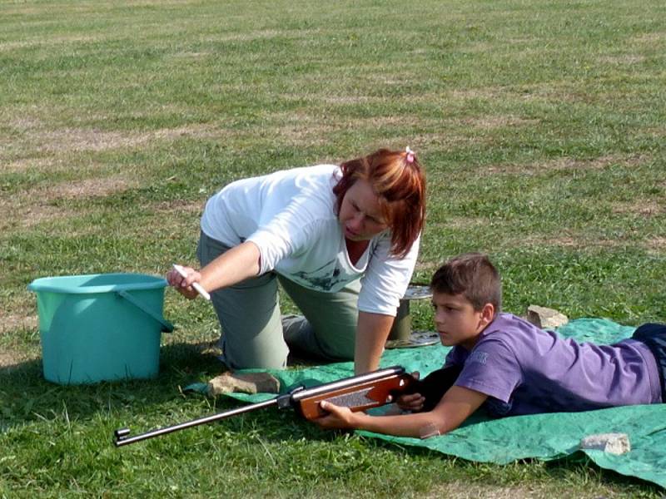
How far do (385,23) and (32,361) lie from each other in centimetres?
2423

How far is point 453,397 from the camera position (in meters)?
7.00

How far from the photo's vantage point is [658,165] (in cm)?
1550

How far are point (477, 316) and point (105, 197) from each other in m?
7.99

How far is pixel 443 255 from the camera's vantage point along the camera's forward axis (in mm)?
11717

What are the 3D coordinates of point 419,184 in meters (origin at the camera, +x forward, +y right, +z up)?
(7.01, 0.32, 0.24)

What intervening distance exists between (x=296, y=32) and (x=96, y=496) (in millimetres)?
25555

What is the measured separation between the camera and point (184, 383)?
8.32 meters

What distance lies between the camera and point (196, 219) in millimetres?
13553

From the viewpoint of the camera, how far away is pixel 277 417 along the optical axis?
24.6 feet

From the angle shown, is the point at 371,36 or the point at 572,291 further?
the point at 371,36

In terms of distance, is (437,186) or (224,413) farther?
(437,186)

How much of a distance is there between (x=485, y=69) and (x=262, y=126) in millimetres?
5521

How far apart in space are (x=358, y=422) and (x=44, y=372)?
2.00m

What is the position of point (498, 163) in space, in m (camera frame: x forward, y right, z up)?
(15.99, 1.39, 0.72)

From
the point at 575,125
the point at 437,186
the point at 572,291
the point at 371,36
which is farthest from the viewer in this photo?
the point at 371,36

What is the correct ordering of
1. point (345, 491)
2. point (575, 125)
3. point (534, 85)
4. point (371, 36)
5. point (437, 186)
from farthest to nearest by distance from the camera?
point (371, 36) → point (534, 85) → point (575, 125) → point (437, 186) → point (345, 491)

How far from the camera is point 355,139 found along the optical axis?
18.1 metres

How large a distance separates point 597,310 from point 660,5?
25.0 metres

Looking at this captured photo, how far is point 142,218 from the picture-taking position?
13.7 m

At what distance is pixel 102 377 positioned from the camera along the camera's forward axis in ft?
27.1

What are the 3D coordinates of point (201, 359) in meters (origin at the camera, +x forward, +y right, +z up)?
(8.93, -0.62, -0.52)

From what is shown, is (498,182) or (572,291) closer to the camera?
(572,291)
